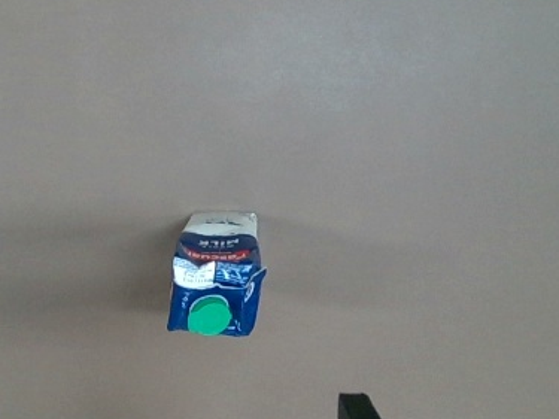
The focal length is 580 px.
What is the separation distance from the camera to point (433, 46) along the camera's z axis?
2.068 feet

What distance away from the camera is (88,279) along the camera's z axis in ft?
2.097

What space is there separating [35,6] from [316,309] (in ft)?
1.496

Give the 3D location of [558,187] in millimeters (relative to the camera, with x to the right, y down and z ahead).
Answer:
(300, -25, 666)

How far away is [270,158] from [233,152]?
0.041 m

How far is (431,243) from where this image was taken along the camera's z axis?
0.665m

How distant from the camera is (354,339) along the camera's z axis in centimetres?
67.5

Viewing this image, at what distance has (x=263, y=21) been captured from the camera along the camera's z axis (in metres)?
0.610

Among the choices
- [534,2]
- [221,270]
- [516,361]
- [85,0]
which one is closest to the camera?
[221,270]

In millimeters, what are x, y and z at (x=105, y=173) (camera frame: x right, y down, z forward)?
(-194, -40, 622)

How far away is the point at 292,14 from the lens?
0.612 metres

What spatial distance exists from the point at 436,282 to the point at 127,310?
0.349 m

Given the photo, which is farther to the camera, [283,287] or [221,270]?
[283,287]

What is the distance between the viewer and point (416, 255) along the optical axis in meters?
0.666

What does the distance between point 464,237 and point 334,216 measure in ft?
0.476

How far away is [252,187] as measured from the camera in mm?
638

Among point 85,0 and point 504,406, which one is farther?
point 504,406

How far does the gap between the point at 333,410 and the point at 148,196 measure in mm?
328

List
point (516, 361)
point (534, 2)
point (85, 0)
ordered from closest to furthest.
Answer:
point (85, 0) < point (534, 2) < point (516, 361)

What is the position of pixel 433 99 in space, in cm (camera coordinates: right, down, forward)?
(16.2, -11.9, 63.9)

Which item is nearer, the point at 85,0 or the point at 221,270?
the point at 221,270

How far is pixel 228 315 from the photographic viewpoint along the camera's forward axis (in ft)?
1.488

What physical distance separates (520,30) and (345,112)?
7.93 inches
